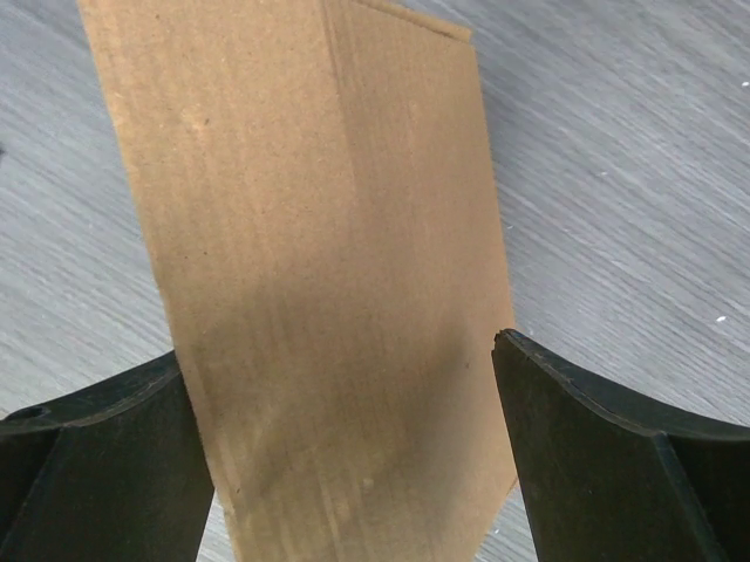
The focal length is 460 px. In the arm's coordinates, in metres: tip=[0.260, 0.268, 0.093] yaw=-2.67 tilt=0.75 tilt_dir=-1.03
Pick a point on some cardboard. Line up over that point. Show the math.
Cardboard: at (302, 139)
Spot straight below the gripper: (368, 335)
Gap right in the image ≈ -0.012 m
Gap up in the image ≈ 0.056 m
Image right, in the arm's axes = (cos(yaw), sin(yaw)) = (cos(-2.67), sin(-2.67)) = (-0.891, -0.454)
Image up, in the arm's axes = (-sin(yaw), cos(yaw)) = (0.454, -0.891)
Move = gap right × image right + gap up × image up = -0.012 × (-0.891, -0.454) + 0.056 × (0.454, -0.891) = (0.036, -0.044) m
New position = tip + move = (0.260, 0.268) + (0.036, -0.044) = (0.296, 0.224) m
Distance to move = √(0.036² + (-0.044)²) = 0.057 m
Lined up to begin with (within 0.02 m)? 0.057 ≥ 0.02, so no
